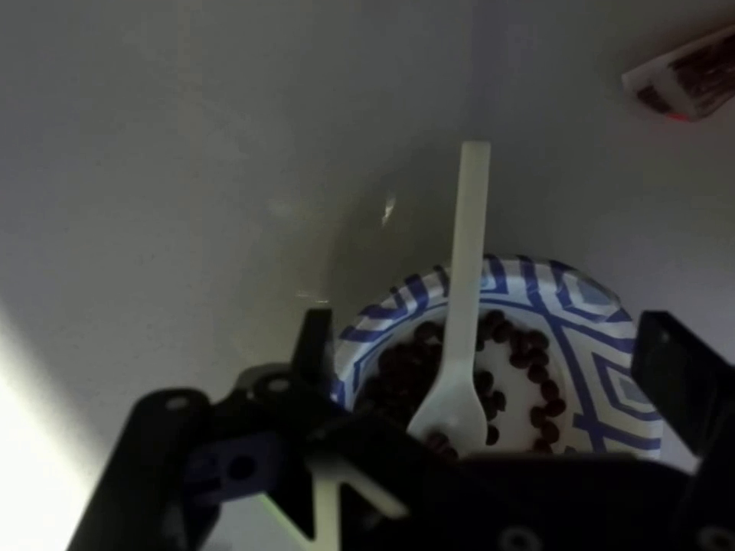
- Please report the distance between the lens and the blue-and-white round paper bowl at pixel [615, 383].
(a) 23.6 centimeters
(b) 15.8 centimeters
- a
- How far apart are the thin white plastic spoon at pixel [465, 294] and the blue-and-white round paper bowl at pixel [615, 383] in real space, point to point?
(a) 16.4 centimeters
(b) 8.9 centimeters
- b
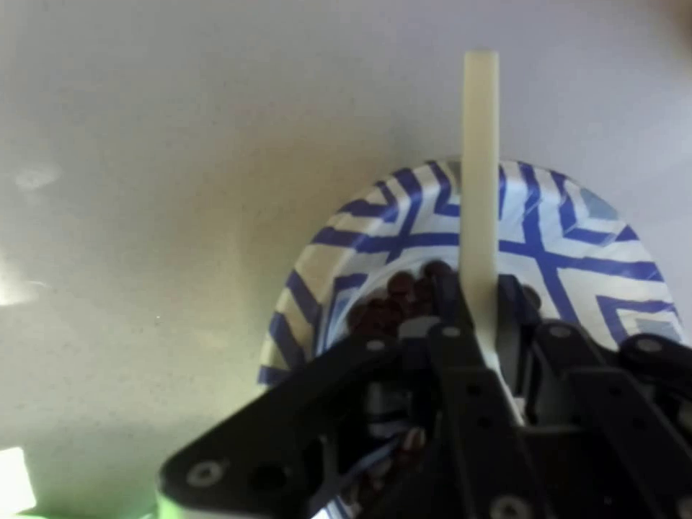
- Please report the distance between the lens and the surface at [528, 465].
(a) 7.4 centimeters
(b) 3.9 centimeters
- a
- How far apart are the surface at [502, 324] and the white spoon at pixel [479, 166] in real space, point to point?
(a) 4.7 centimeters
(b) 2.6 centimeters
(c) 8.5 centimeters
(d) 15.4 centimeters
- a
